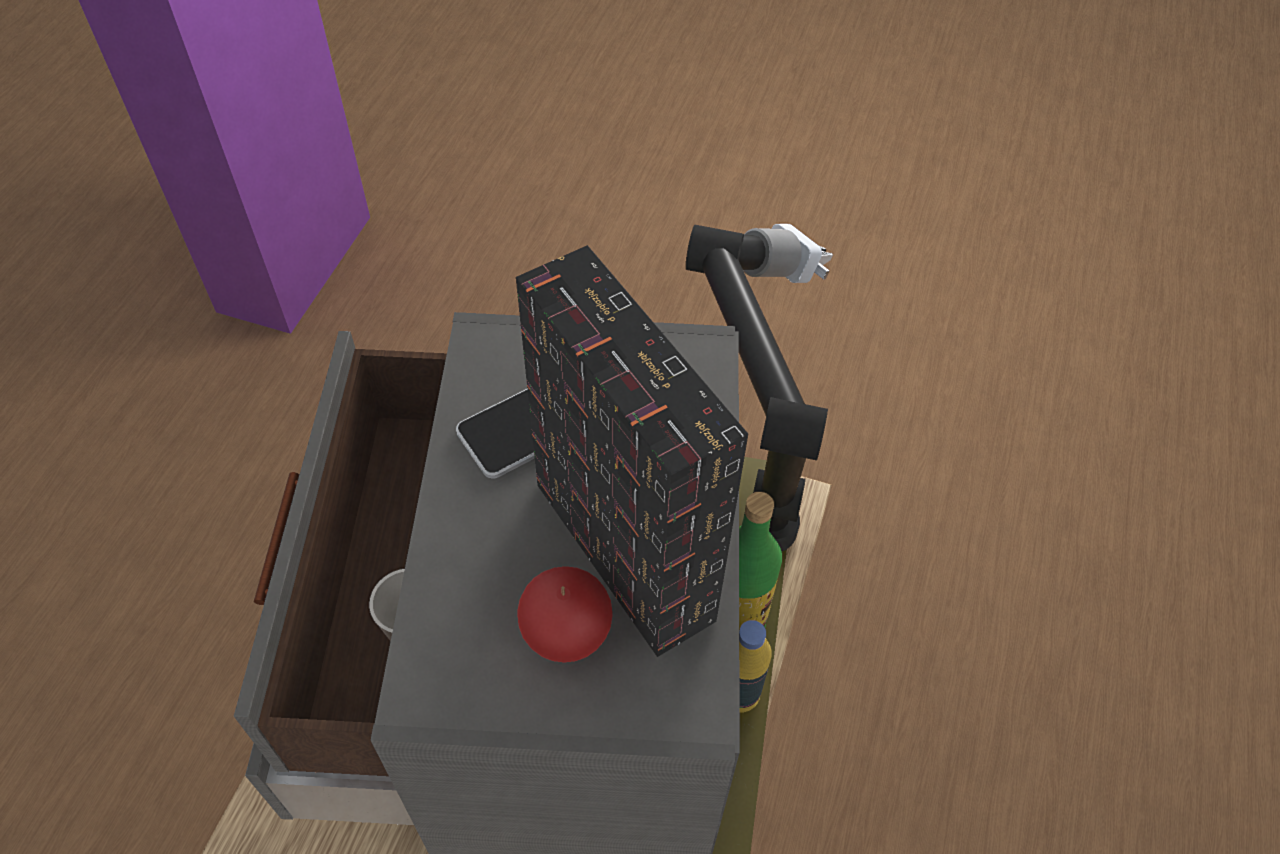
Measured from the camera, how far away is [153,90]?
7.350 ft

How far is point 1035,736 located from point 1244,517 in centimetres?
78.5

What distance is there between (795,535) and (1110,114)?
8.157 feet

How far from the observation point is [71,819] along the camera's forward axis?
210.0 cm

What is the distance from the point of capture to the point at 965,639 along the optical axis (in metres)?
2.35

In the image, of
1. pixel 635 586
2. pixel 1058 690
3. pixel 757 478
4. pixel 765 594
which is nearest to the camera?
pixel 635 586

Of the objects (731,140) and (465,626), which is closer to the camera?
(465,626)

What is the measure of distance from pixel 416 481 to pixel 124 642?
145.9 cm

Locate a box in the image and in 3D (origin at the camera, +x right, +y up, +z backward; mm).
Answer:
[629,446], at (-7, -13, -730)

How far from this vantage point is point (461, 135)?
3253mm

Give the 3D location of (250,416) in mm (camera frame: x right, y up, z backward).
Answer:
(-932, 25, -2652)

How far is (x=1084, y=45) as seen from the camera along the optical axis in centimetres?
356.2

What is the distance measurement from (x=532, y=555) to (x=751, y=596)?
0.41 metres

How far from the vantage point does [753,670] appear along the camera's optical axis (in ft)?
4.18

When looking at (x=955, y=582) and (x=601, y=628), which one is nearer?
(x=601, y=628)

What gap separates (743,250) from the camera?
4.587ft

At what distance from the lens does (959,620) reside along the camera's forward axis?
2.38 metres

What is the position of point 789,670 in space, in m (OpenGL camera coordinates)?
(0.311, -0.506, -2.302)
